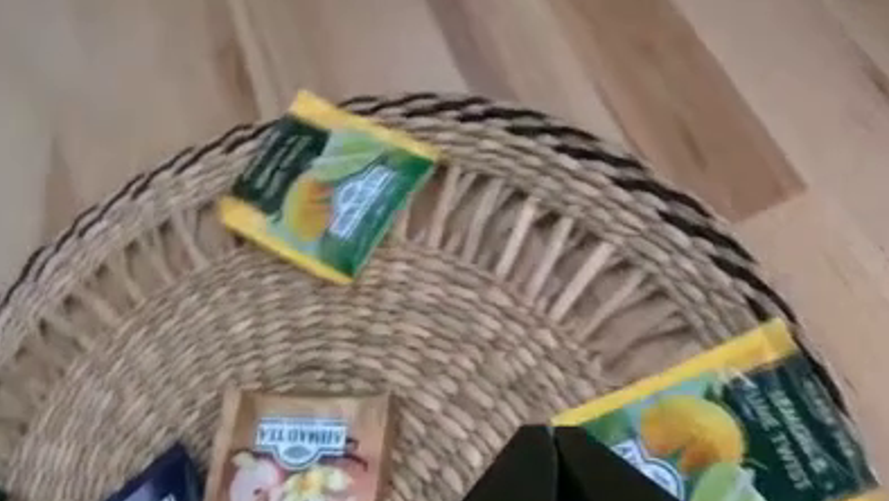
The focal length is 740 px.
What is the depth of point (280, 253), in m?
0.286
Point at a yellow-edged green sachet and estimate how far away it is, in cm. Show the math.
Position in the image: (335, 172)
Edges: (280, 254), (369, 123)
Span in the image = sqrt((369 - 280)^2 + (254 - 123)^2) = 158 px
Actual span: about 6.4 cm
Distance from the camera = focal length * actual span / span in the image = 740 * 6.4 / 158 = 30.0 cm
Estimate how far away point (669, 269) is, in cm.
24.0
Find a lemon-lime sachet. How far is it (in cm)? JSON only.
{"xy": [727, 427], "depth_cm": 21.4}
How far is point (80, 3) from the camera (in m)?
0.398
